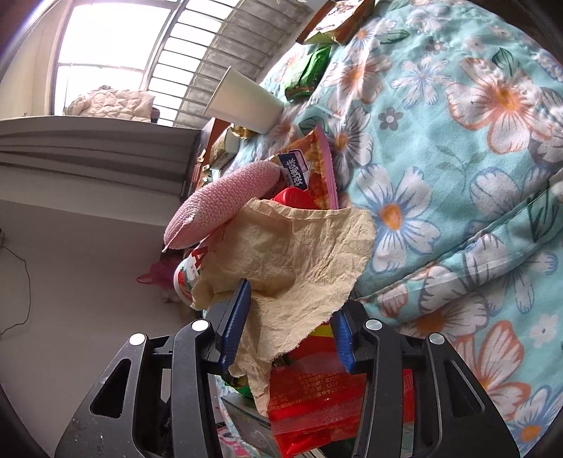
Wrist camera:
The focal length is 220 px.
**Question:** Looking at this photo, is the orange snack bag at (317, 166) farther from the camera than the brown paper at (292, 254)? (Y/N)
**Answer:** Y

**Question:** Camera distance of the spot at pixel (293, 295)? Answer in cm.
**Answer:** 10.8

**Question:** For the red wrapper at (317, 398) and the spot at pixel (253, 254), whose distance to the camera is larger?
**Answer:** spot at pixel (253, 254)

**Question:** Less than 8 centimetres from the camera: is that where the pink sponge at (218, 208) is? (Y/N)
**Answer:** N

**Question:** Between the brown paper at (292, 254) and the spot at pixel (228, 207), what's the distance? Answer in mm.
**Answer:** 57

